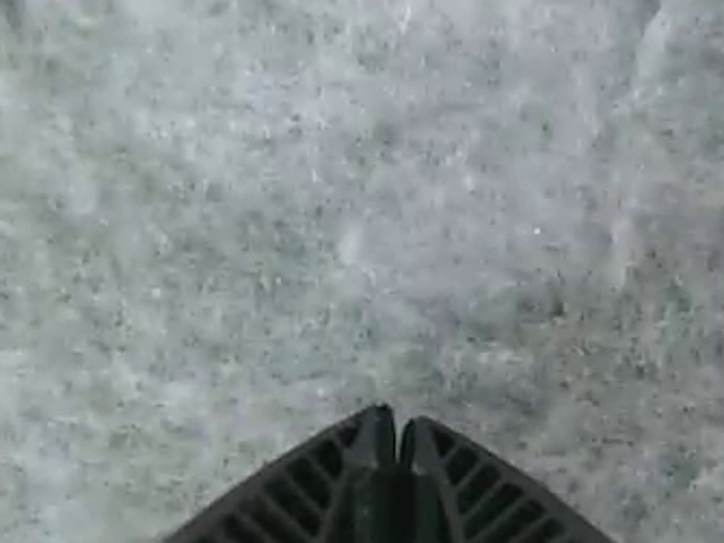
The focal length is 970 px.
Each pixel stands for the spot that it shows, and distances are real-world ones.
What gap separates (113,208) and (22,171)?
0.014 m

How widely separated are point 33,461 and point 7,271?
2.9 cm

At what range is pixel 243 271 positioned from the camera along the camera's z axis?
0.157 m

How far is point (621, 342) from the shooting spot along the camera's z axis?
0.158 metres

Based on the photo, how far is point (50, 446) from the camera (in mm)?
154

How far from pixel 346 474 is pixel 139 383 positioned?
4.9cm

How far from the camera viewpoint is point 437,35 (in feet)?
0.528

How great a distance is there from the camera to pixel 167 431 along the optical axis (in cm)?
15.4

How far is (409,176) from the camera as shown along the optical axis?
6.25 inches

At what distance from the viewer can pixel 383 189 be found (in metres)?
0.158

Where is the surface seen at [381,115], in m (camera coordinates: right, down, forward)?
(0.003, -0.025, 0.160)

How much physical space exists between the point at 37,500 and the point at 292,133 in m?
0.068

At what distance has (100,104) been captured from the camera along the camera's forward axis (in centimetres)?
15.7

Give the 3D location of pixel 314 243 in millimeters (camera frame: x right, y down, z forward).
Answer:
(-7, -4, 157)

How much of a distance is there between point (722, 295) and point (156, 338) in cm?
9.3

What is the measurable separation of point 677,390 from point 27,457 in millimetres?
103

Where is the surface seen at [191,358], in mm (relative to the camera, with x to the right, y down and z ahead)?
(-26, 13, 155)

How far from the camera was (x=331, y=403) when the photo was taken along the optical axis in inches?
6.11
